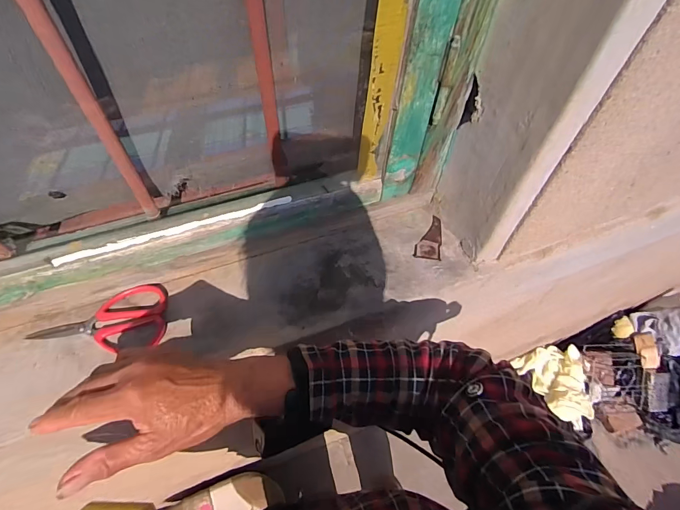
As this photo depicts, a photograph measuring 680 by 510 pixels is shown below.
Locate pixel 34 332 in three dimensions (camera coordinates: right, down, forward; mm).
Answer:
(-344, 87, 425)

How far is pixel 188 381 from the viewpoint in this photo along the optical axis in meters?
0.286

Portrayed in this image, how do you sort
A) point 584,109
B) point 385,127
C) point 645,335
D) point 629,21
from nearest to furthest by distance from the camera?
point 629,21 < point 584,109 < point 385,127 < point 645,335

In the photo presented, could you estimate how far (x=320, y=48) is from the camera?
0.377 m

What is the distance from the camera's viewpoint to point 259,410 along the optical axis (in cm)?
30.3

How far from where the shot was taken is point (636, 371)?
1372mm

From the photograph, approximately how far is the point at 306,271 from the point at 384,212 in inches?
5.46

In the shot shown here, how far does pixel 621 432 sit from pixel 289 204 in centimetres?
163.0

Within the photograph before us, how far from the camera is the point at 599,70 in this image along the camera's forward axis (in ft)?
0.931

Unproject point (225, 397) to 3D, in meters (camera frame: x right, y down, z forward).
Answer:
(-0.089, 0.110, 0.292)

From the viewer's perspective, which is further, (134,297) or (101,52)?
(134,297)

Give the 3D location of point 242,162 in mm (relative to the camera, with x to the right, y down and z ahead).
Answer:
(-115, -108, 444)

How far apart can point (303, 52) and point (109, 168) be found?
9.35 inches

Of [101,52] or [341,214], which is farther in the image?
[341,214]

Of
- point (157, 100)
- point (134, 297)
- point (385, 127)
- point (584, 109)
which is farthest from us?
point (134, 297)

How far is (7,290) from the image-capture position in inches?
15.05

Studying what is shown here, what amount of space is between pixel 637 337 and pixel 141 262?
1.635 meters

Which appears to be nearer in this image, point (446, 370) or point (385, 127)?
point (446, 370)

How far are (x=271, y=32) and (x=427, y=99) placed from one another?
16.6cm

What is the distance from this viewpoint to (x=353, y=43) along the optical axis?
14.83 inches

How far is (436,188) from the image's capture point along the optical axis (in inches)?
20.49

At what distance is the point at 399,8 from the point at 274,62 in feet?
0.442

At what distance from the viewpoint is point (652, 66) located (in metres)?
0.294
